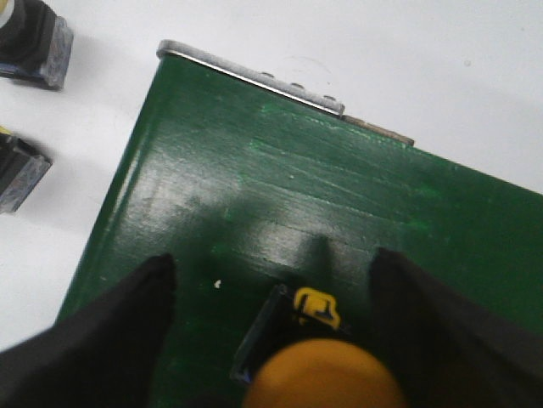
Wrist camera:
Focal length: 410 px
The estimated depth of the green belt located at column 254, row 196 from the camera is 16.7 centimeters.
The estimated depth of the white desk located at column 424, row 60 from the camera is 25.2 centimeters.
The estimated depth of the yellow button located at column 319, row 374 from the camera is 9.8 centimeters.
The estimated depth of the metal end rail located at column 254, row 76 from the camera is 16.9 centimeters.
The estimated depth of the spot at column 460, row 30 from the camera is 25.6 centimeters.
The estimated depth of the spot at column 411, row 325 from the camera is 10.1 centimeters.
